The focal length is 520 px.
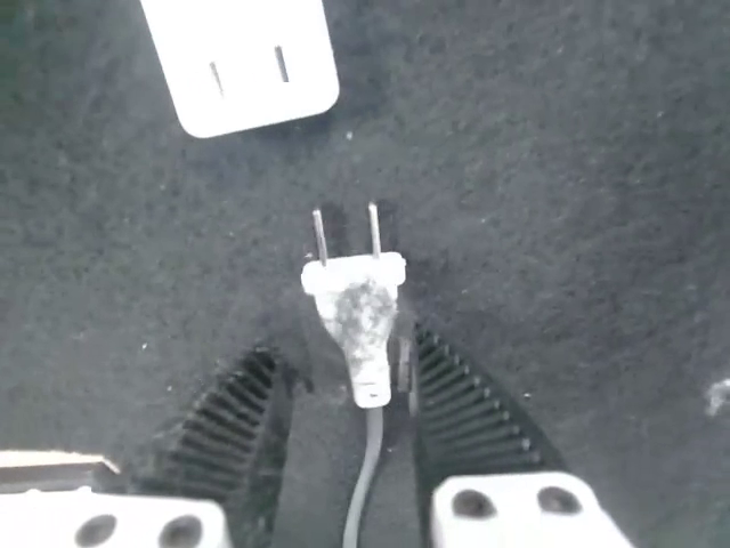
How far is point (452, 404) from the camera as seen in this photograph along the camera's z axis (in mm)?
98

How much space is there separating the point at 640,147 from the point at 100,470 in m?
0.17

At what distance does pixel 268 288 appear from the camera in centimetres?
13.2

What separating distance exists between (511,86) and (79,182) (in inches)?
3.93

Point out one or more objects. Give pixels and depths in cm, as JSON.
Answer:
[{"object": "plug", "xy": [355, 309], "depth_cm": 12.3}, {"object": "black desk", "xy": [569, 171], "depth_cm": 12.0}, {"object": "outlet socket", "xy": [245, 63], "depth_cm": 9.3}]

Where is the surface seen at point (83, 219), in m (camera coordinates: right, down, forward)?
(-0.065, -0.011, 0.124)

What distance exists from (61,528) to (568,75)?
0.400 feet

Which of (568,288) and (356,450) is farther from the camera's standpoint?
(356,450)

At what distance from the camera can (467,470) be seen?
8.3 cm

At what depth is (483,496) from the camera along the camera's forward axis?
7.5 centimetres

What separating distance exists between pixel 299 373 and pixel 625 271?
89mm

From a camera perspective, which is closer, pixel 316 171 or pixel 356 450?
pixel 316 171

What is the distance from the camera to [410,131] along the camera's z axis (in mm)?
116

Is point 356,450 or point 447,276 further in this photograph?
point 356,450

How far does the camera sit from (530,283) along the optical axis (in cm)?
13.2

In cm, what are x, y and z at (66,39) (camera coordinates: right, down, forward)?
(-6.1, -4.7, 10.8)

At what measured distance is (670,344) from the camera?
140mm

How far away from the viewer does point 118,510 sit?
7.2 centimetres
